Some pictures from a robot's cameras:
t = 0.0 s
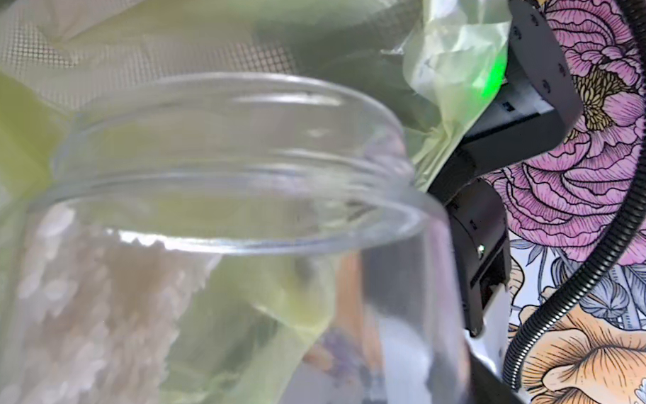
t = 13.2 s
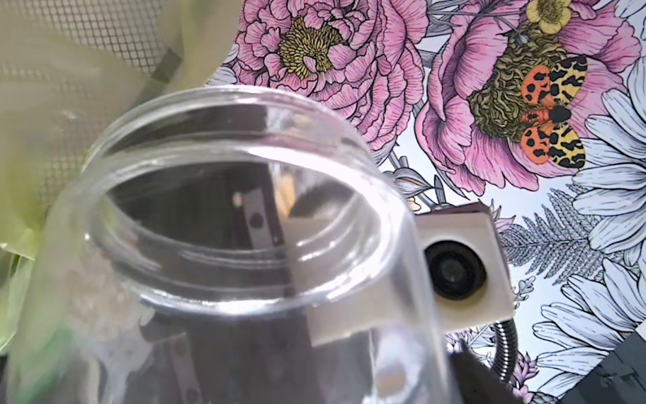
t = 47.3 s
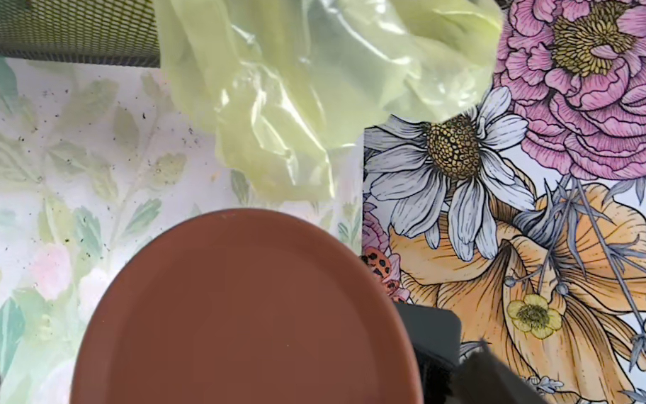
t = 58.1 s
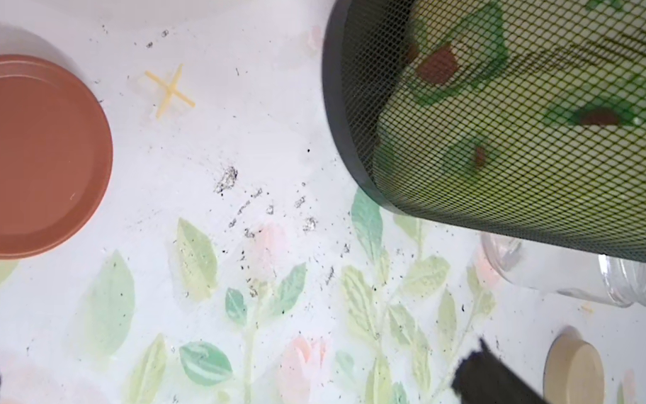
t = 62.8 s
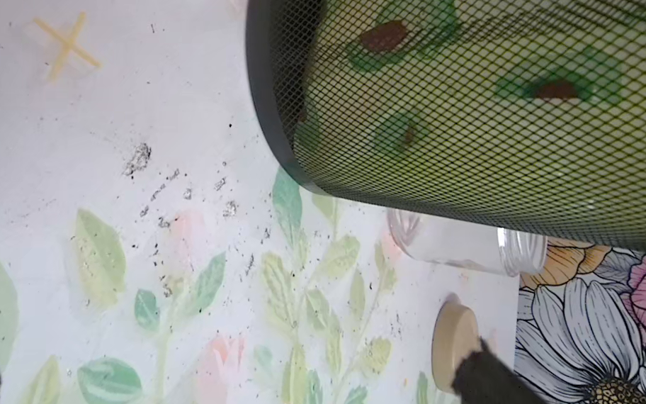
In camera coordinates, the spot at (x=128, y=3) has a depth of 19.9 cm.
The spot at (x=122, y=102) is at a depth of 20.2 cm.
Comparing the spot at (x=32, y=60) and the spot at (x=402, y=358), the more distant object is the spot at (x=402, y=358).
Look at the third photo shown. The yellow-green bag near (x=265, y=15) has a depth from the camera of 10.2 cm.
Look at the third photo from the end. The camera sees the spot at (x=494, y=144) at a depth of 78.5 cm.
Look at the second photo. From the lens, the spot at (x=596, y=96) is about 76.6 cm away.
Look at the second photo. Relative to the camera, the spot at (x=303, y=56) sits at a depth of 76.2 cm.
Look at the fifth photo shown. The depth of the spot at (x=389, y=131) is 24.9 cm.
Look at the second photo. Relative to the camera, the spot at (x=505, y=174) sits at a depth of 80.8 cm.
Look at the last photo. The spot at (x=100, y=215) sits 19.9 cm from the camera.
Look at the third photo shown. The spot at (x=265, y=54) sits 11.1 cm from the camera.
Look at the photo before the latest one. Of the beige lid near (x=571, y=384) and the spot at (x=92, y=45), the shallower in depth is the spot at (x=92, y=45).
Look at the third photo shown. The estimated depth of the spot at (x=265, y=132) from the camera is 12.8 cm.
